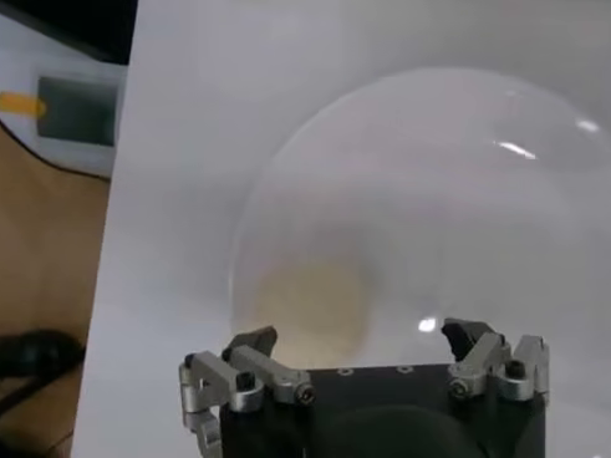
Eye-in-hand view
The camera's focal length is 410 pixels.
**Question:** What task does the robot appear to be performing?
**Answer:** Picking or placing an item at a dish

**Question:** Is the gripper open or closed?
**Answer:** The gripper is open.

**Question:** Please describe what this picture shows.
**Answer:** A robotic gripper with metal-jointed fingers is positioned over a pale round dish with a blurry yellowish patch, set on a white surface, with a brown floor visible at the left.

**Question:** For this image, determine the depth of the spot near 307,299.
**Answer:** 30.6 centimeters

